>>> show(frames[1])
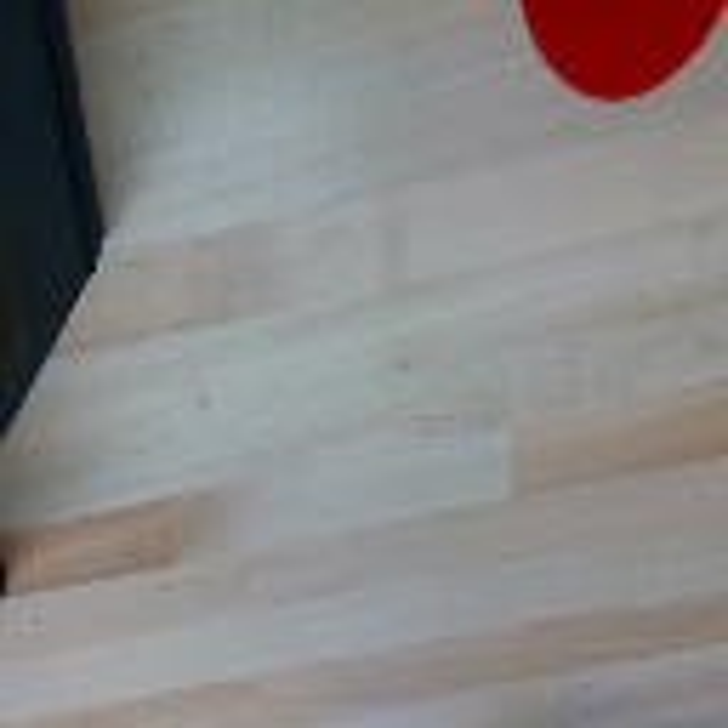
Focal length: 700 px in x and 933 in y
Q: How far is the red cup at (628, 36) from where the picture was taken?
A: The camera is 0.231 m from the red cup at (628, 36).
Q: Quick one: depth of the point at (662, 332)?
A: Its depth is about 0.365 m.
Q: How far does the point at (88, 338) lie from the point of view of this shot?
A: 0.352 m from the camera.
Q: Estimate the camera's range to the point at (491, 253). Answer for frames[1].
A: I'd estimate 0.345 m.
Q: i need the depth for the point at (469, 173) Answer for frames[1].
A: Depth: 0.329 m.
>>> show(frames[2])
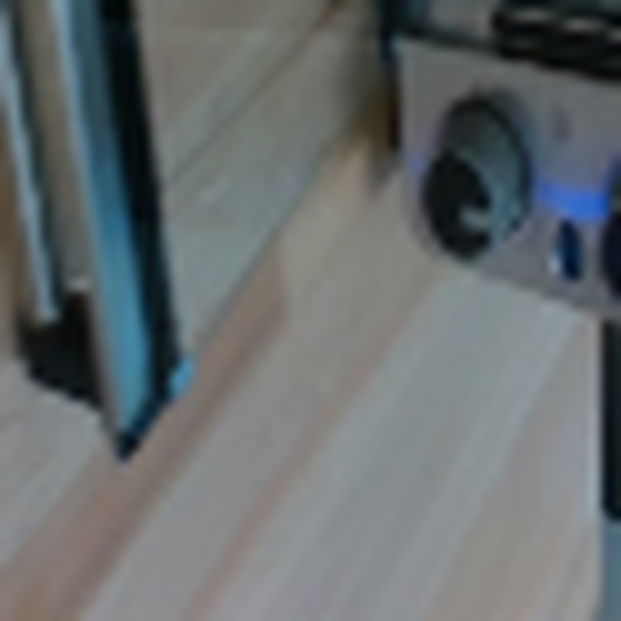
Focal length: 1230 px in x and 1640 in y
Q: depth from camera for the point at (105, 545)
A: About 0.395 m.
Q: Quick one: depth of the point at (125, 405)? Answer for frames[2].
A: It's 0.332 m away.
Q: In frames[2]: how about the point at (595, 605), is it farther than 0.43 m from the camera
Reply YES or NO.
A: YES
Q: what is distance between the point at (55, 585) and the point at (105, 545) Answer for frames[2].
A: roughly 0.022 m
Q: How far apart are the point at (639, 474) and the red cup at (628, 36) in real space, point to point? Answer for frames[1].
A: It's about 0.219 m.
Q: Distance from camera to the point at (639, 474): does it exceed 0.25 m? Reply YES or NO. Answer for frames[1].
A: YES
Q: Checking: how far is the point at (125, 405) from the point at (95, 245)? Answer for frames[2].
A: Estimated: 0.036 m.
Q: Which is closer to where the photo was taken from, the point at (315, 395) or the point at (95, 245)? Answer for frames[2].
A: The point at (95, 245), it seems.
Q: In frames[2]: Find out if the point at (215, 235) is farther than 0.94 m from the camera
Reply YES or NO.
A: NO
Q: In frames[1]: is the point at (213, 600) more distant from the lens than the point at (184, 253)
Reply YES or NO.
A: YES
